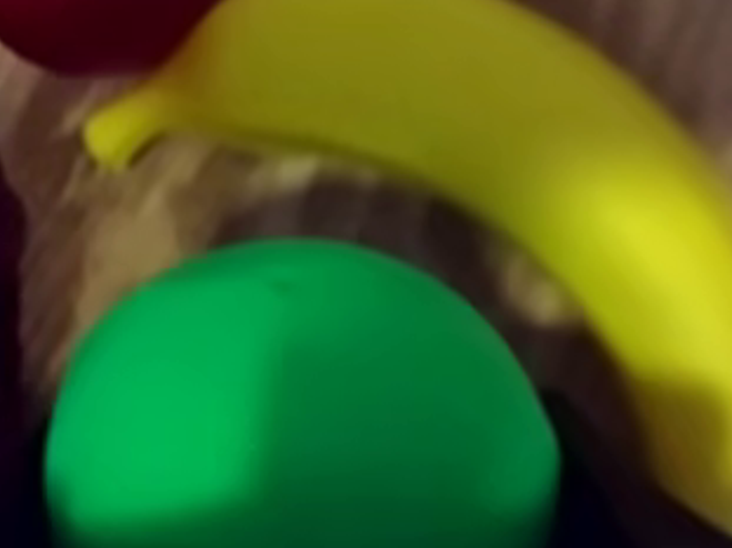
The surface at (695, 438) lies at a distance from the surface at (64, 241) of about twelve centimetres.
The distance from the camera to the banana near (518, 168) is thirteen centimetres.
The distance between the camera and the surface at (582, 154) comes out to thirteen centimetres.
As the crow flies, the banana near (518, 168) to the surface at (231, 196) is six centimetres.
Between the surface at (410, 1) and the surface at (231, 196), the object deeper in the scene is the surface at (231, 196).
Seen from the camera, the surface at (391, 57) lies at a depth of fourteen centimetres.
